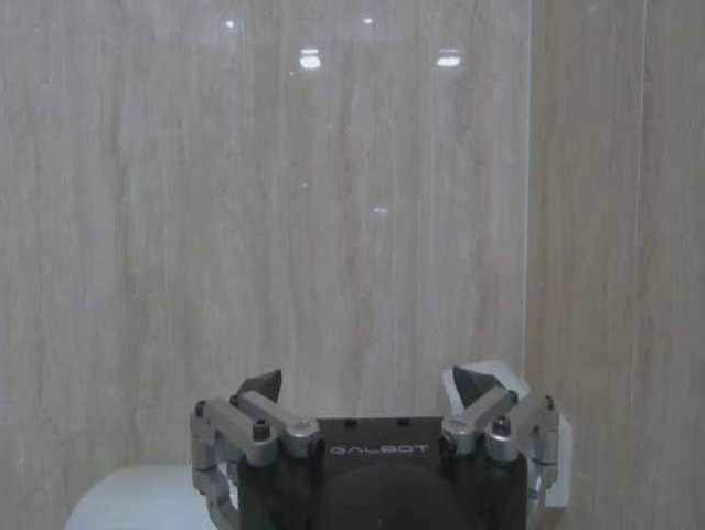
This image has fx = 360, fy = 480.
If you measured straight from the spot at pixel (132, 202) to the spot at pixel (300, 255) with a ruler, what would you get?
295 millimeters
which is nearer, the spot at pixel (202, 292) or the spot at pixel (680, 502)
the spot at pixel (680, 502)
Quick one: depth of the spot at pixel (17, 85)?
613 millimeters
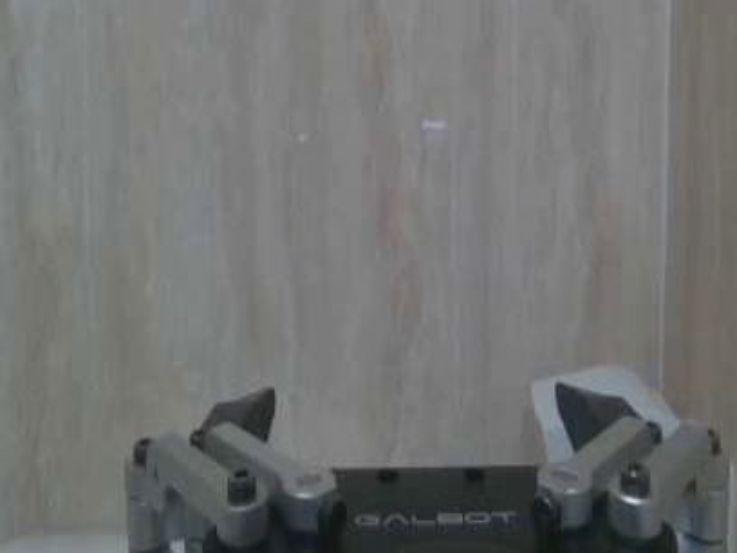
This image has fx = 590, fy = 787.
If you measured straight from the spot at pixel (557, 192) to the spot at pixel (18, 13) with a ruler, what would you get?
572 millimeters
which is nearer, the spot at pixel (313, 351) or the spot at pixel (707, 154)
the spot at pixel (707, 154)
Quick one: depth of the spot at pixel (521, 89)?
567 millimeters
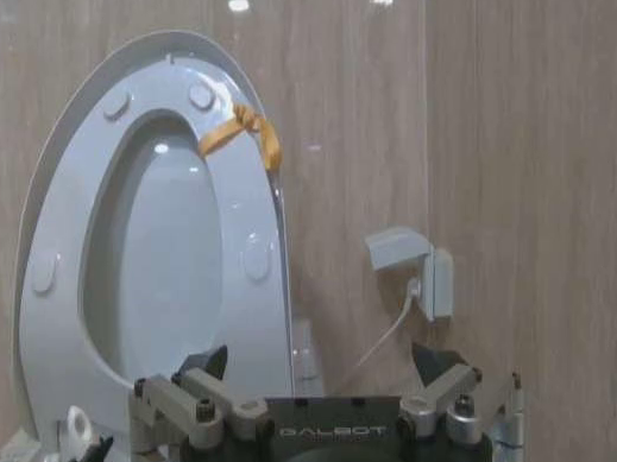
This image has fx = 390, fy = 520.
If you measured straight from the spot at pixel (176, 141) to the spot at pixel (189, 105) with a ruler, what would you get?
49 millimeters
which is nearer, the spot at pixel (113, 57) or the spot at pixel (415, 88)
the spot at pixel (113, 57)
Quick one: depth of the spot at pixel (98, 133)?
537 millimeters
